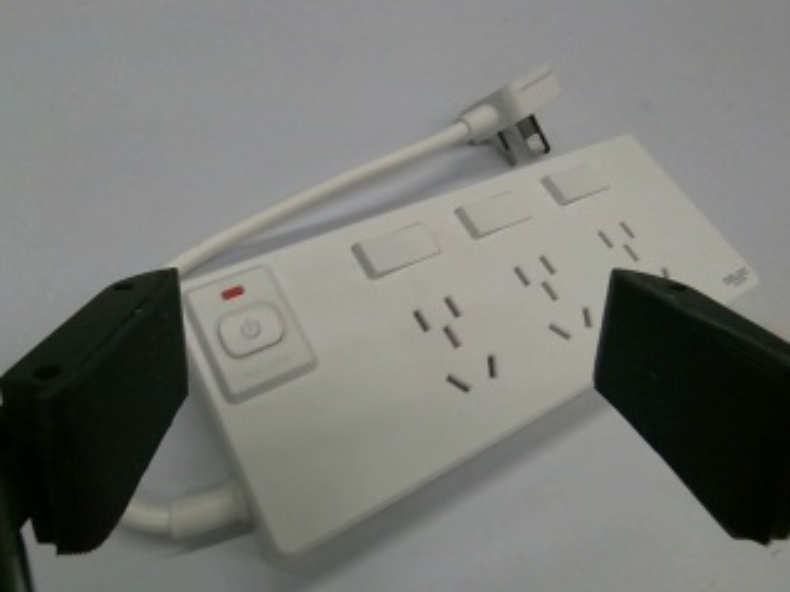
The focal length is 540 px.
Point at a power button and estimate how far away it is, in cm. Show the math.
Pixel: (253, 325)
Edge pixels: (221, 341), (280, 317)
Size in the image = √((280 - 221)² + (341 - 317)²) = 64 px
True size ≈ 1.9 cm
Depth = focal length · true size / size in the image = 540 · 1.9 / 64 = 16.0 cm
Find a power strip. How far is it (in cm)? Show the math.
Pixel: (390, 338)
Edge pixels: (395, 212), (519, 426)
Size in the image = √((519 - 395)² + (426 - 212)²) = 247 px
True size ≈ 8.4 cm
Depth = focal length · true size / size in the image = 540 · 8.4 / 247 = 18.4 cm
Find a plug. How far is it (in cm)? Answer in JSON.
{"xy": [501, 120], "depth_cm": 23.3}
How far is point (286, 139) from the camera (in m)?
0.235
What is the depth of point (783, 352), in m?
0.071
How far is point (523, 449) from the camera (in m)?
0.190
